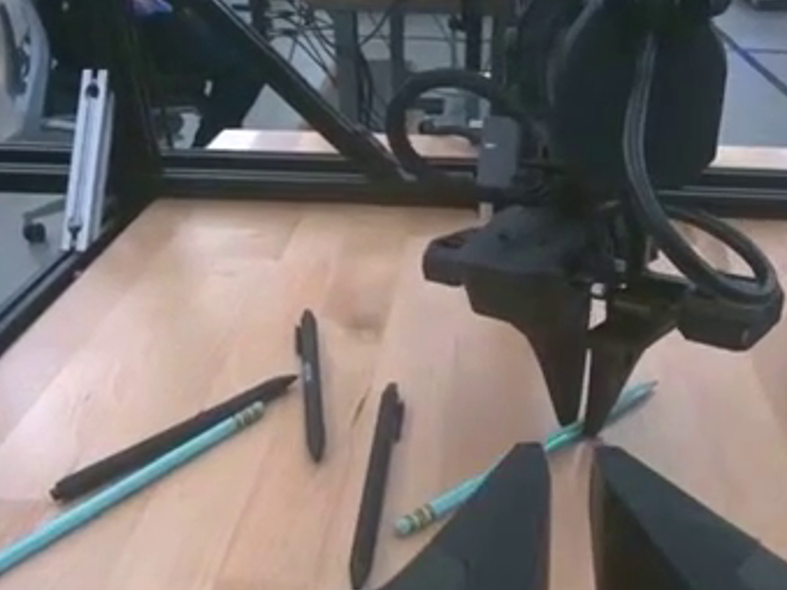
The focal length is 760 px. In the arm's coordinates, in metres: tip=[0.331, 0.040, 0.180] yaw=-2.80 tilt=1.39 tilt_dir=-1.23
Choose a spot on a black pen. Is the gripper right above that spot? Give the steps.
Black pen: pixel (391, 409)
Where the gripper would land: below the image
Offset right in the image ≈ -0.065 m
Offset up in the image ≈ 0.269 m
Image right, in the arm's axes = (cos(yaw), sin(yaw)) = (cos(-2.80), sin(-2.80)) = (-0.942, -0.335)
Image up, in the arm's axes = (-sin(yaw), cos(yaw)) = (0.335, -0.942)
Move = offset right * image right + offset up * image up = -0.065 * (-0.942, -0.335) + 0.269 * (0.335, -0.942) = (0.151, -0.232) m
Target = tip + move = (0.331, 0.040) + (0.151, -0.232) = (0.482, -0.192) m
Distance to move = sqrt(0.151^2 + (-0.232)^2) = 0.277 m
Lined up (within 0.02 m)? 0.277 >= 0.02, so no
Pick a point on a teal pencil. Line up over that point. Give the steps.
Teal pencil: pixel (87, 512)
Where the gripper would land: below the image
Offset right in the image ≈ -0.199 m
Offset up in the image ≈ 0.184 m
Image right, in the arm's axes = (cos(yaw), sin(yaw)) = (cos(-2.80), sin(-2.80)) = (-0.942, -0.335)
Image up, in the arm's axes = (-sin(yaw), cos(yaw)) = (0.335, -0.942)
Move = offset right * image right + offset up * image up = -0.199 * (-0.942, -0.335) + 0.184 * (0.335, -0.942) = (0.249, -0.107) m
Target = tip + move = (0.331, 0.040) + (0.249, -0.107) = (0.580, -0.067) m
Distance to move = sqrt(0.249^2 + (-0.107)^2) = 0.271 m
Lined up before the move (within 0.02 m)? 0.271 >= 0.02, so no
